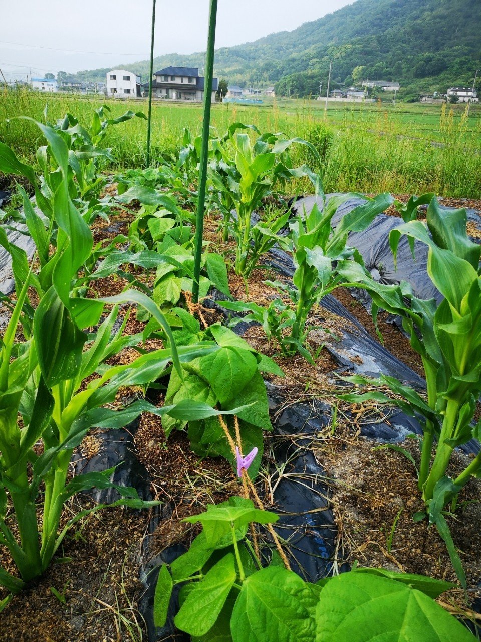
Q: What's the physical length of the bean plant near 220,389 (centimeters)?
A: about 34.9 centimeters
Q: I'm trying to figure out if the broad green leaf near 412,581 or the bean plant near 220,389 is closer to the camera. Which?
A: the broad green leaf
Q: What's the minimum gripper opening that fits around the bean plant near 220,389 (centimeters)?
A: about 23.7 centimeters
